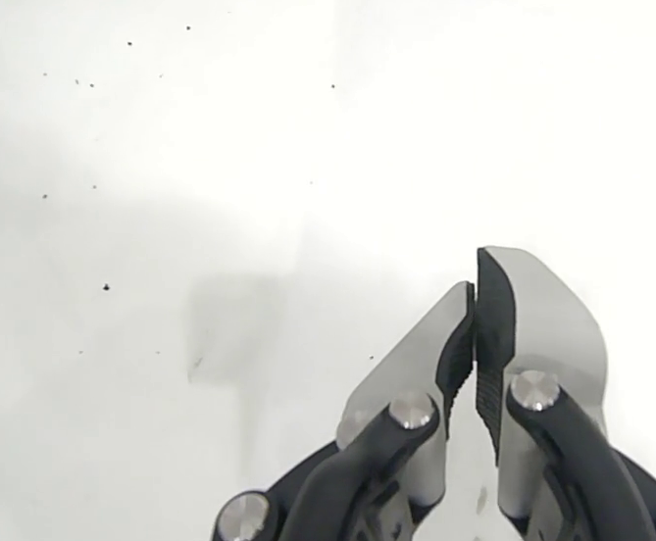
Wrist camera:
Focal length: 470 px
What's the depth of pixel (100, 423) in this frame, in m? 0.169m
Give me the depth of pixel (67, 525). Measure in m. 0.166m
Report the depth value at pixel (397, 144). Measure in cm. 16.2cm
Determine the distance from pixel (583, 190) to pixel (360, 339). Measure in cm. 9.2cm
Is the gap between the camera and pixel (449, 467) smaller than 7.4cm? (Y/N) N
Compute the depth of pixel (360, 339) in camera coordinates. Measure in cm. 15.5cm
